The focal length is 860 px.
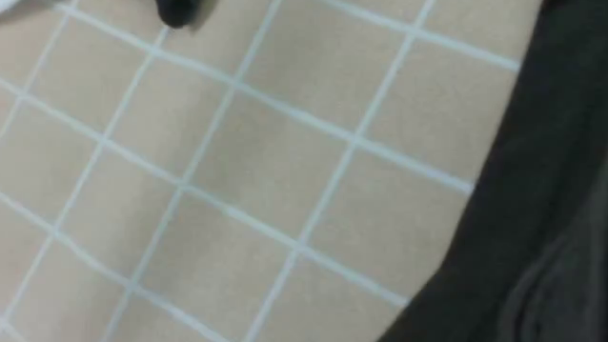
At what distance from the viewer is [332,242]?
0.281m

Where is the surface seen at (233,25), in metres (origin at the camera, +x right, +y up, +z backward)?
(-0.026, 0.054, -0.320)

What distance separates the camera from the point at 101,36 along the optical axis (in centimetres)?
35.0

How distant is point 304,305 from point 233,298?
0.087ft

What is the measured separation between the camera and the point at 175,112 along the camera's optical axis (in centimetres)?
32.1

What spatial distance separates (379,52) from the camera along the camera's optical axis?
29.4 centimetres

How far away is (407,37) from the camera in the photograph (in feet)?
0.955

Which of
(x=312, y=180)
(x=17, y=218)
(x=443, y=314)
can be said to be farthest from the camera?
(x=17, y=218)

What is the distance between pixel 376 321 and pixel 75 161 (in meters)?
0.141

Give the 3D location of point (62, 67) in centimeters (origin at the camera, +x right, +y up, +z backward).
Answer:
(-10.0, 4.3, -35.4)

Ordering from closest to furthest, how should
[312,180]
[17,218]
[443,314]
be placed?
[443,314], [312,180], [17,218]

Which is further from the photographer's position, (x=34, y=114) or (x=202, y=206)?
(x=34, y=114)

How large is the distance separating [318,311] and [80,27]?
16.5 cm

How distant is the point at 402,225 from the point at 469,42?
0.062 metres

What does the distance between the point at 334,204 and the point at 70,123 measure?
123 mm

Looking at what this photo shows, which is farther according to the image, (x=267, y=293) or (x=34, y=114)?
(x=34, y=114)

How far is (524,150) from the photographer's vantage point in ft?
0.840

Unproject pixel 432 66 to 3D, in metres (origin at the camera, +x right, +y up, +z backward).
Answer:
(0.041, 0.034, -0.285)

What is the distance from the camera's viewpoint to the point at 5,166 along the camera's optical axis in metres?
0.352

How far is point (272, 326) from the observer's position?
11.02 inches

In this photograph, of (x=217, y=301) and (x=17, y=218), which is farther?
(x=17, y=218)

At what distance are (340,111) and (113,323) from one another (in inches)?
4.36

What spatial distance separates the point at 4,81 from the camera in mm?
367
